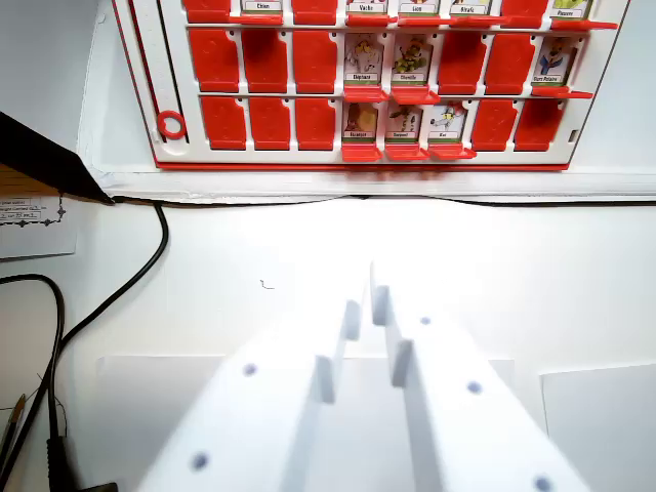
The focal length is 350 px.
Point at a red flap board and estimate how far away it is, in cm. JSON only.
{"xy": [164, 73], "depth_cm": 22.8}
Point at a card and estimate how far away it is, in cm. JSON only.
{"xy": [362, 62], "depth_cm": 23.4}
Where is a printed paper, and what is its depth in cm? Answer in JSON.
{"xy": [36, 221], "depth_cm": 26.8}
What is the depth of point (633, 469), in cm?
23.4
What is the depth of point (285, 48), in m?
0.221
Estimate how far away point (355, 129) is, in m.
0.254
